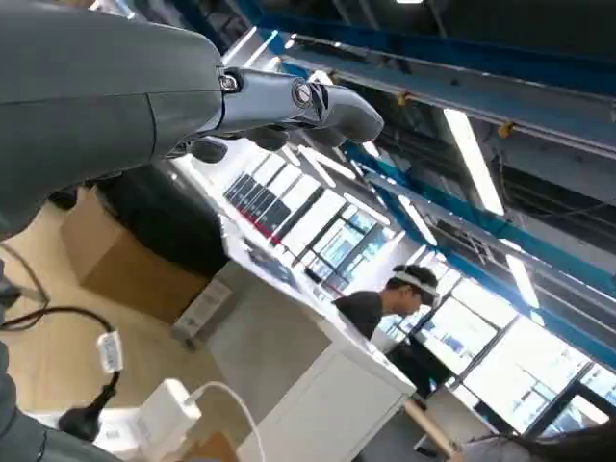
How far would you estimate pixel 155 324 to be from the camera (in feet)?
2.224

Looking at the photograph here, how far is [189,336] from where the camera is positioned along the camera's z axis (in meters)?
0.735

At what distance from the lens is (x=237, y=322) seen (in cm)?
72.4

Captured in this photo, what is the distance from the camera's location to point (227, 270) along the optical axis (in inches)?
29.57
